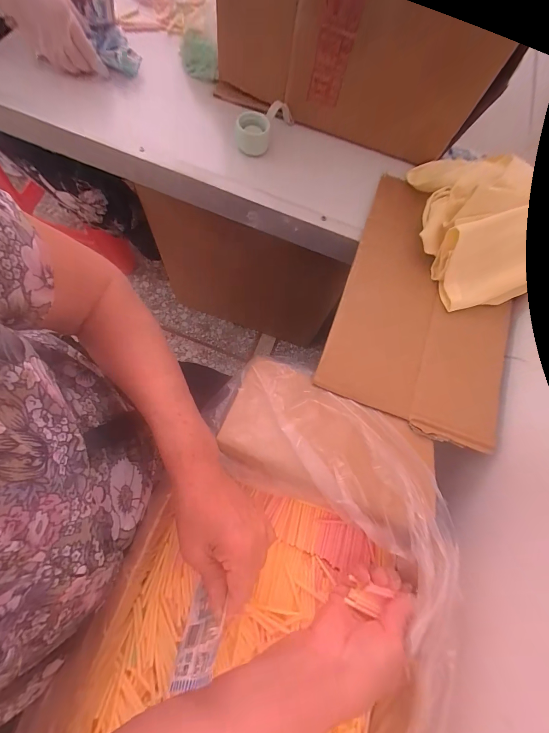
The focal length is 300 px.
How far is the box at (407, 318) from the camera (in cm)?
40.0
